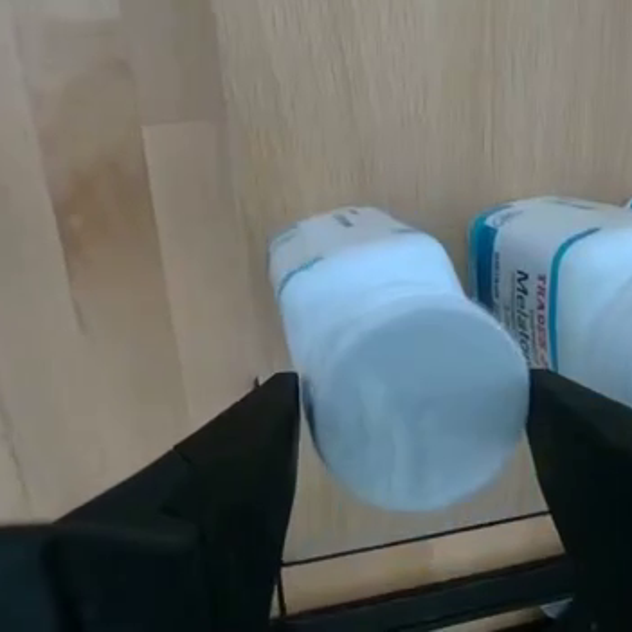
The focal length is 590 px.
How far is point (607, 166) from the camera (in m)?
0.183
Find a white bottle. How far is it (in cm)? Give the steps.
Position in the image: (402, 373)
Edge pixels: (300, 382), (502, 329)
Apparent size = √((502 - 300)² + (382 - 329)²) = 209 px
Real size ≈ 3.5 cm
Depth = focal length · real size / apparent size = 590 · 3.5 / 209 = 9.9 cm
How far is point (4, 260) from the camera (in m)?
0.288
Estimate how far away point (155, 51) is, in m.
0.278
